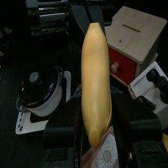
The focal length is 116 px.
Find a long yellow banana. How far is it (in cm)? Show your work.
Position in the image: (95, 80)
Edge pixels: (81, 85), (109, 85)
Span in pixels = 109 - 81 = 28 px
True span ≈ 2.4 cm
Distance = focal length × true span / span in pixels = 116 × 2.4 / 28 = 9.9 cm
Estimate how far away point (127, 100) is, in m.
0.100
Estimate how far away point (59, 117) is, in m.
0.083
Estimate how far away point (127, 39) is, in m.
0.305
